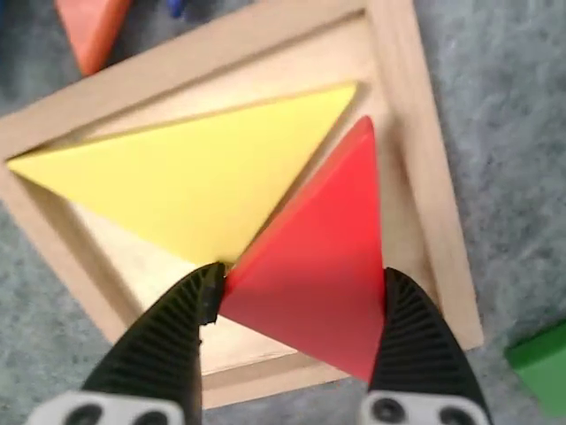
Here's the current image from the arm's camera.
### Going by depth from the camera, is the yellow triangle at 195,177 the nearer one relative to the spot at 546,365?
yep

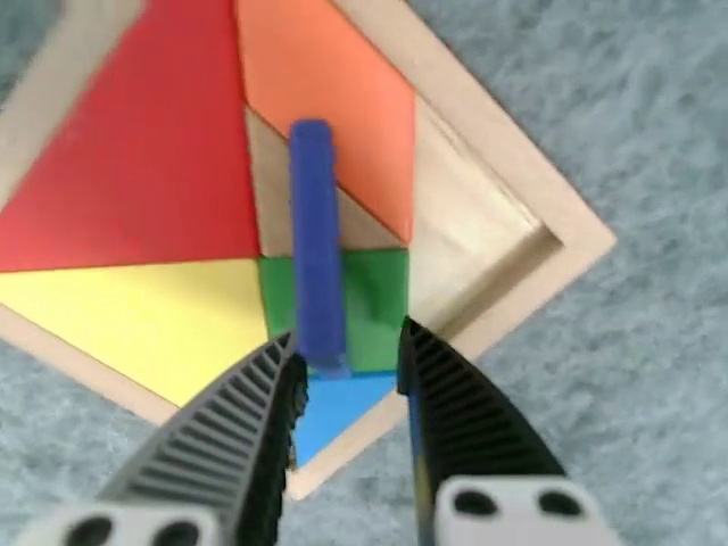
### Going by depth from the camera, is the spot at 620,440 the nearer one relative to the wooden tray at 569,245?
nope

